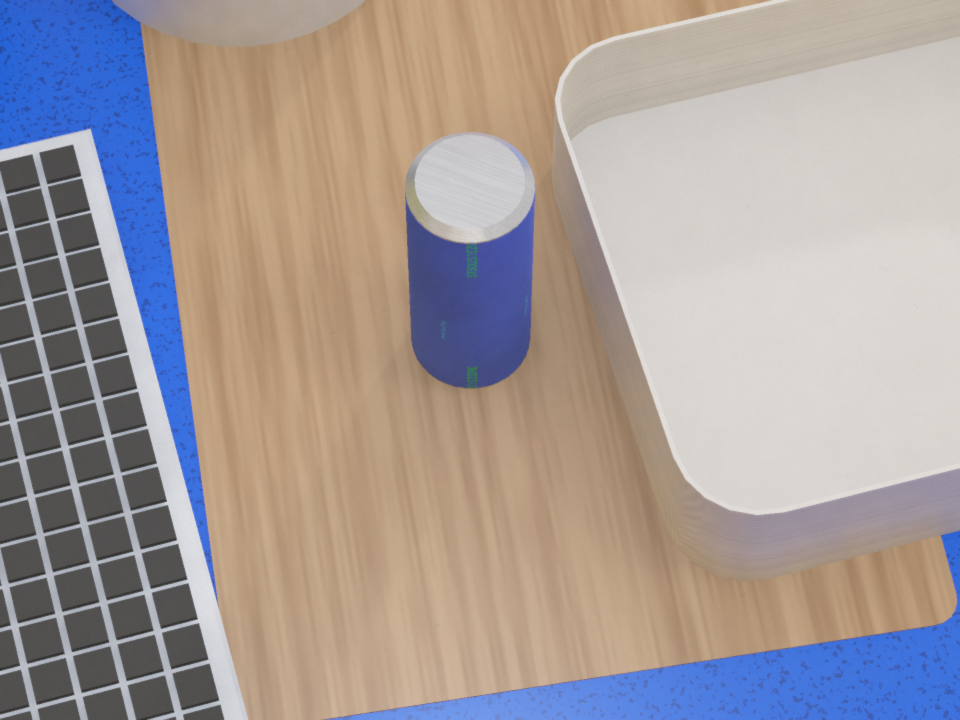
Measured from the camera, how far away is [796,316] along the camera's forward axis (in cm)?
131.5

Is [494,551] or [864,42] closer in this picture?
[494,551]

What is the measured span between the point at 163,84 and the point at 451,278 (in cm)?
23.4

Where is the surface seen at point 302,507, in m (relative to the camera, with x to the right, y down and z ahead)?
(-0.077, 0.064, 1.273)

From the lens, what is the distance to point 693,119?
4.478 feet

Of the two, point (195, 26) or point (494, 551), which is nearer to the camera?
point (494, 551)

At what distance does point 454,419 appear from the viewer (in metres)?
1.293

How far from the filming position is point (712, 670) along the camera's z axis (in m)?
1.237

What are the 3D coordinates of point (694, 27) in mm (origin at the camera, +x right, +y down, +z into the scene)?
(96, -149, 1318)

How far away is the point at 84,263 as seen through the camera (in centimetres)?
131.3

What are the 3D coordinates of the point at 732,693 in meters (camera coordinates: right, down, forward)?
(0.106, 0.140, 1.233)

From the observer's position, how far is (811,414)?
50.83 inches

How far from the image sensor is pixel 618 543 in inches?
49.79

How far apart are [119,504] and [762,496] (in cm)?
27.7

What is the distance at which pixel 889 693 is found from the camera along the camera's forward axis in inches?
48.53

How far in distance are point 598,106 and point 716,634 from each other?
261 mm

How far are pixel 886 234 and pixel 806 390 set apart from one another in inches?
3.54

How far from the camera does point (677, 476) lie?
3.991 ft

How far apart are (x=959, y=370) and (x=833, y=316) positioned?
0.199 ft

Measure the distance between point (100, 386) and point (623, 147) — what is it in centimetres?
26.7
